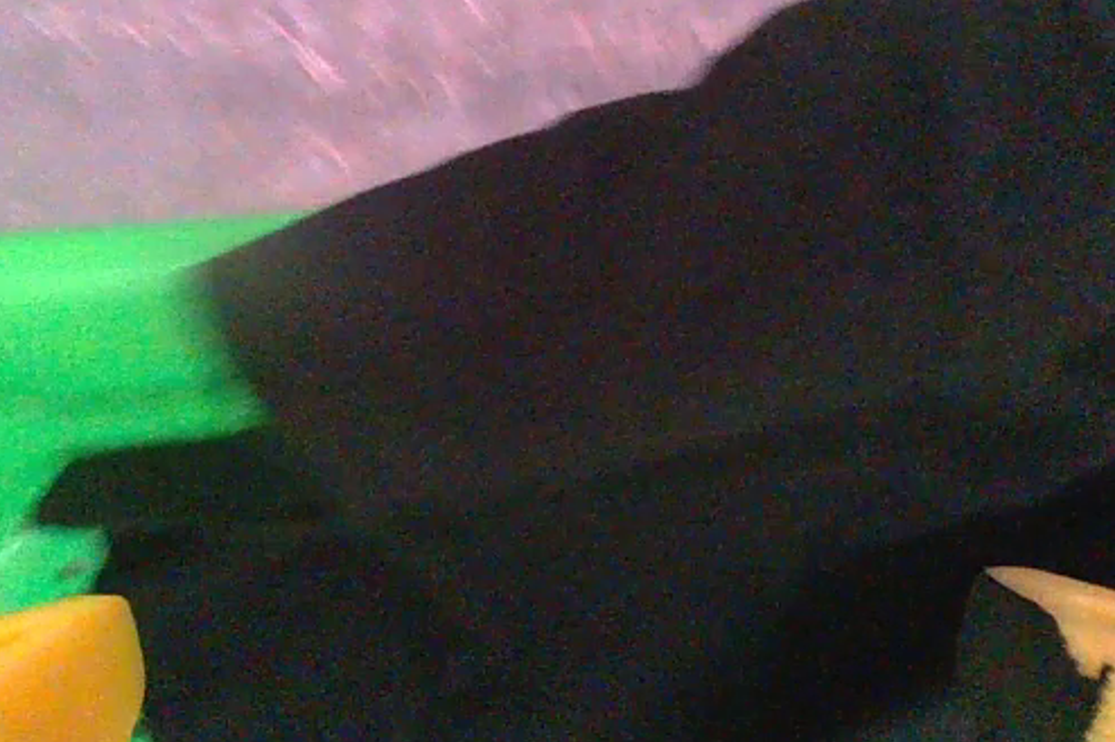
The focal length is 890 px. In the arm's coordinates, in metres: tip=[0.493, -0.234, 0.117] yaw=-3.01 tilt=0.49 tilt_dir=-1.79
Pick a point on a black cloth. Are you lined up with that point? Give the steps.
Black cloth: pixel (673, 398)
Where the gripper would land: (485, 486)
Gap right in the image ~ 0.033 m
Gap up in the image ~ 0.016 m
Image right, in the arm's axes = (cos(yaw), sin(yaw)) = (cos(-3.01), sin(-3.01)) = (-0.991, -0.131)
Image up, in the arm's axes = (-sin(yaw), cos(yaw)) = (0.131, -0.991)
Move = gap right * image right + gap up * image up = 0.033 * (-0.991, -0.131) + 0.016 * (0.131, -0.991) = (-0.031, -0.020) m
Goal = tip + move = (0.493, -0.234) + (-0.031, -0.020) = (0.462, -0.254) m
Distance to move = sqrt((-0.031)**2 + (-0.020)**2) = 0.037 m
Lined up (within 0.02 m)? 0.037 >= 0.02, so no
